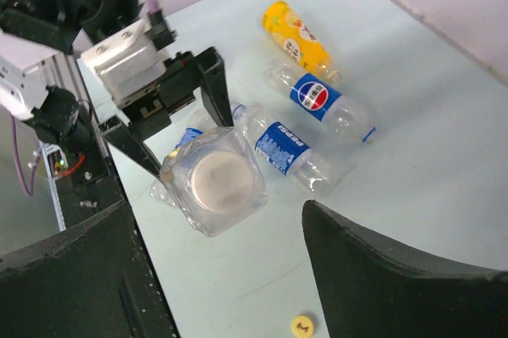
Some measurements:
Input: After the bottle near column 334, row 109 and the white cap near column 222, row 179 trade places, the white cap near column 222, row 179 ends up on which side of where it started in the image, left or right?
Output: right
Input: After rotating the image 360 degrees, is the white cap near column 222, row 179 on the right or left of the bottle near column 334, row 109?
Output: left
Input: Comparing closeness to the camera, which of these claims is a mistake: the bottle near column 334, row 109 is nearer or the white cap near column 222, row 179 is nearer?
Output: the bottle is nearer
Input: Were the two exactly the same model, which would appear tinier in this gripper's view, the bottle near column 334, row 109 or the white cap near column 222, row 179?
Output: the bottle
